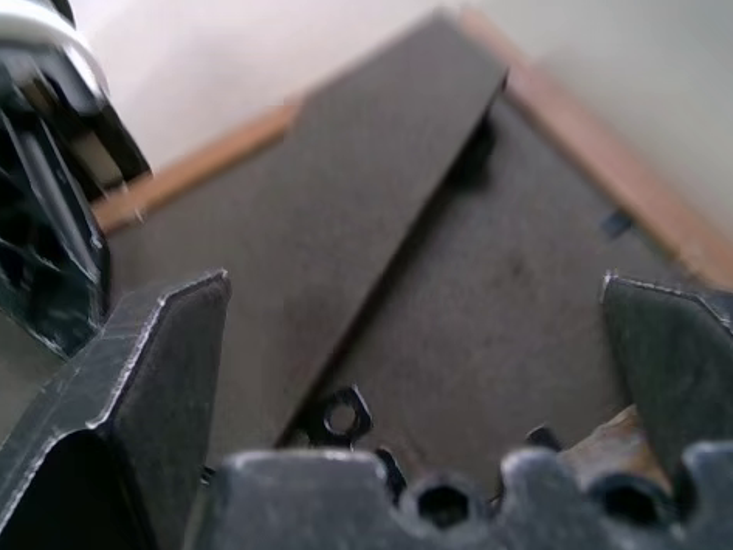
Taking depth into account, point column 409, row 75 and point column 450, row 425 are 83 millimeters apart.
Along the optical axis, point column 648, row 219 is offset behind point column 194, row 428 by 35 millimeters.
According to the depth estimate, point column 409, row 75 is 145 millimeters from the camera.
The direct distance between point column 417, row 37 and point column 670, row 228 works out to 75 millimeters.
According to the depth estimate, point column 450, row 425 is 110 millimeters from the camera.
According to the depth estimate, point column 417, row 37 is 150 millimeters from the camera.
